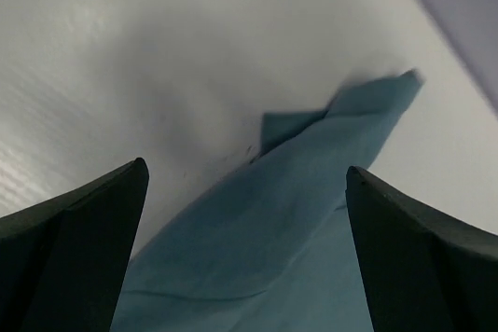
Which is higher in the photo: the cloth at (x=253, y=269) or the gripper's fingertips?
The gripper's fingertips.
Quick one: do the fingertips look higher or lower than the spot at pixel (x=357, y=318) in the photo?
Higher.
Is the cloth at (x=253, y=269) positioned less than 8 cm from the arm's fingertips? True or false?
False.
